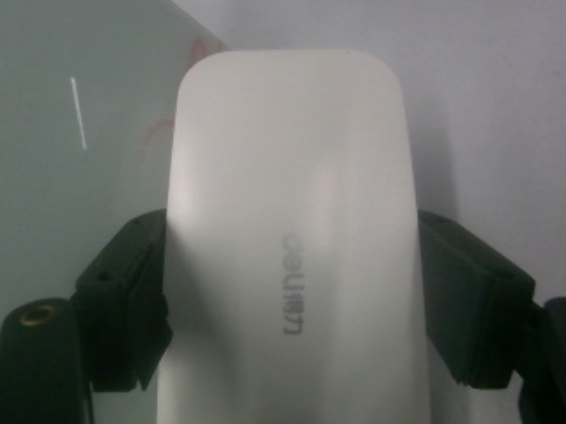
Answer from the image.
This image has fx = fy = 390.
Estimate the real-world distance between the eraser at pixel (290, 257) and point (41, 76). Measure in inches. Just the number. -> 3.0
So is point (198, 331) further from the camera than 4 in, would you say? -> Nope.
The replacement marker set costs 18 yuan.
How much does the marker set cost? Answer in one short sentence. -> The marker set costs 18 yuan.
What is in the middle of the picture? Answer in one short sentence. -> It is a white object with rounded corners and grey "deli" lettering.
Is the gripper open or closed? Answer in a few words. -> Closed on an object
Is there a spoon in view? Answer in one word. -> No
